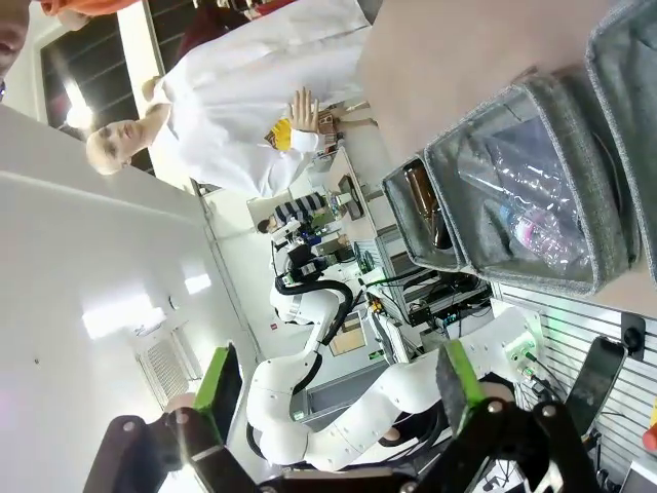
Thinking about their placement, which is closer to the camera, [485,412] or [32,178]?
[485,412]

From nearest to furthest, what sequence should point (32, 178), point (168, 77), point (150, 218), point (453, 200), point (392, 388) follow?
1. point (453, 200)
2. point (392, 388)
3. point (168, 77)
4. point (32, 178)
5. point (150, 218)

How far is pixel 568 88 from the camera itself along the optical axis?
10.55 inches

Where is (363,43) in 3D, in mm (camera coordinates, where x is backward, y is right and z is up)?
(-821, 87, 526)

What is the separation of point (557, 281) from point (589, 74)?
243 mm

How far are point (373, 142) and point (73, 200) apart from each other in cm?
274.1

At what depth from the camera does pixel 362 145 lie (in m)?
3.502

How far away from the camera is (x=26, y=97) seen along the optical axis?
347.5 cm

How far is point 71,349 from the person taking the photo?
174.5cm

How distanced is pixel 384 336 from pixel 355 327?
57.7 cm

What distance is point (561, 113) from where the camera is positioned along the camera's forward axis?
0.875ft

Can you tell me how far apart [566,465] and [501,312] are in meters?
0.980

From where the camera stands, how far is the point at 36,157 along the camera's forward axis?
197.4cm

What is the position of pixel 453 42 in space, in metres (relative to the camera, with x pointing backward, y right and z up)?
(-0.482, 0.191, 0.325)

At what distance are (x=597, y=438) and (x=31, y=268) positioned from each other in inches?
102.15

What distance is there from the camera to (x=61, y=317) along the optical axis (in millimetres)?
1776

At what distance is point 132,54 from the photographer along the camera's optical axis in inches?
196.34

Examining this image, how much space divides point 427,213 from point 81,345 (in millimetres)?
2135

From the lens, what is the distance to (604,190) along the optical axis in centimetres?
27.0

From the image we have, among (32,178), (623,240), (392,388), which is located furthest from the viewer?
(32,178)

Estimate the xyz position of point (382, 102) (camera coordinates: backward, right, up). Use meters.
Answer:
(-0.882, 0.136, 0.386)

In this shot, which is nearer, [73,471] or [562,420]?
[562,420]

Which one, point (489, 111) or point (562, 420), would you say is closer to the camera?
point (562, 420)
